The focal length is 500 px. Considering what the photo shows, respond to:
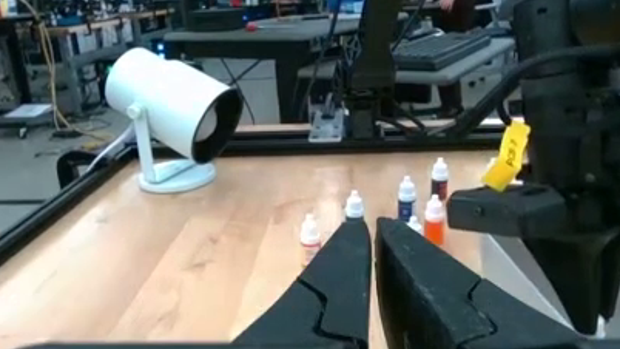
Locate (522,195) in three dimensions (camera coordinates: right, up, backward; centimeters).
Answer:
(11.3, -1.1, -26.5)

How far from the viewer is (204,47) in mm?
1290

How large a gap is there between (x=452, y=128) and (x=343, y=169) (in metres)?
0.18

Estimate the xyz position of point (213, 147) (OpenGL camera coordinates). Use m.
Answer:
(-0.126, 0.036, -0.657)

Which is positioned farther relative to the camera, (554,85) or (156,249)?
(156,249)

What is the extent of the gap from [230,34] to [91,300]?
98.1 cm

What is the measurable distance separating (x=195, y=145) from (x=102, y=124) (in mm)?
3169

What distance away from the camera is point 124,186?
67.7 cm

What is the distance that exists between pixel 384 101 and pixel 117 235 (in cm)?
42.9

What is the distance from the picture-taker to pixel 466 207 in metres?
0.26

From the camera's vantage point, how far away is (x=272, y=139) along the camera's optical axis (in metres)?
0.79

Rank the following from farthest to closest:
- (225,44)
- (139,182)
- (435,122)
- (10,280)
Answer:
(225,44)
(435,122)
(139,182)
(10,280)

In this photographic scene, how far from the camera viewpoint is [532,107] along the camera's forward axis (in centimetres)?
27.5

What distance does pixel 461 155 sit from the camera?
720 mm

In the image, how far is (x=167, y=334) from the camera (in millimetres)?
391

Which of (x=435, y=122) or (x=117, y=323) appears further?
(x=435, y=122)

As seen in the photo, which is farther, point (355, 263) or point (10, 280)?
point (10, 280)

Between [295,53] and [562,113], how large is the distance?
3.241ft

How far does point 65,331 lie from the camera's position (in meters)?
0.40

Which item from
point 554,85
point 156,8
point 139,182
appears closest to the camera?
point 554,85

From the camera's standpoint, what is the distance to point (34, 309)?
0.43 m

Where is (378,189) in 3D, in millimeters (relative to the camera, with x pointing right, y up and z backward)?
(85, -18, -621)

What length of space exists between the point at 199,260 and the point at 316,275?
43.3cm
